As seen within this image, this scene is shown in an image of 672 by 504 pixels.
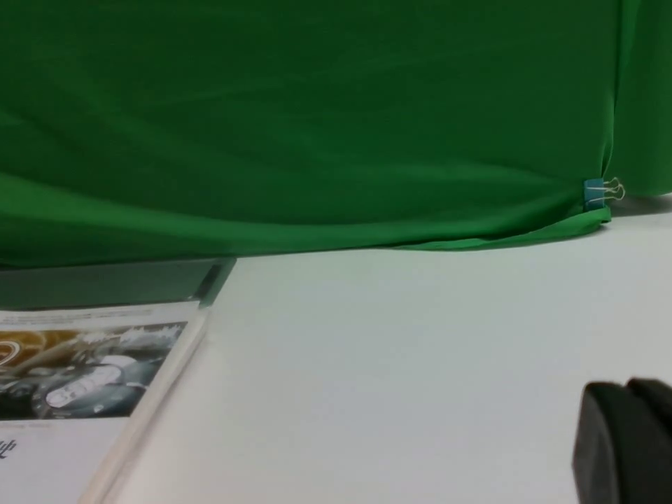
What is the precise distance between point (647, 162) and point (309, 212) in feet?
1.070

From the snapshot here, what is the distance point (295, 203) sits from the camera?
0.626 metres

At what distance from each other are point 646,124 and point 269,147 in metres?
0.348

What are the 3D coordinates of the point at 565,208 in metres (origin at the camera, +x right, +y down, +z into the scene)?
(0.224, -0.043, 0.605)

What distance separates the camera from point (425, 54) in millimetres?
548

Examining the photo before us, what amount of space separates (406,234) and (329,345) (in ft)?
0.602

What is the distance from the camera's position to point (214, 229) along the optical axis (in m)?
0.637

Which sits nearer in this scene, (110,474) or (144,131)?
(110,474)

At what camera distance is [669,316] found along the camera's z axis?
45.0 cm

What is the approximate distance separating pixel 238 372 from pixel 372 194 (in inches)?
9.31

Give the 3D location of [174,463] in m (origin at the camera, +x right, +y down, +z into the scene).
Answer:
(-0.093, 0.123, 0.376)

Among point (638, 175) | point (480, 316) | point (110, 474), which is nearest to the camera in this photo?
point (110, 474)

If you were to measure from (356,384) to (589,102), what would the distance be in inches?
13.33

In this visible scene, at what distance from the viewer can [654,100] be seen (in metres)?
0.553

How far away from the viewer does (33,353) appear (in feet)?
1.542

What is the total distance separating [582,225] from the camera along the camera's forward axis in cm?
59.2

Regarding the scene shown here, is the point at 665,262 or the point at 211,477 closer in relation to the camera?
the point at 211,477

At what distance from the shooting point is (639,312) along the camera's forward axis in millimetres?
461

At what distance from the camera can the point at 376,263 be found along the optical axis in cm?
59.2

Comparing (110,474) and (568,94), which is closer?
(110,474)

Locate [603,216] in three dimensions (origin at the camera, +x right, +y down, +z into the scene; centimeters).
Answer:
(25.7, -3.4, 59.2)

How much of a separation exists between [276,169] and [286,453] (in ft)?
1.019

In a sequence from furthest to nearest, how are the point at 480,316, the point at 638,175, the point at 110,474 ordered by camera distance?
the point at 638,175, the point at 480,316, the point at 110,474
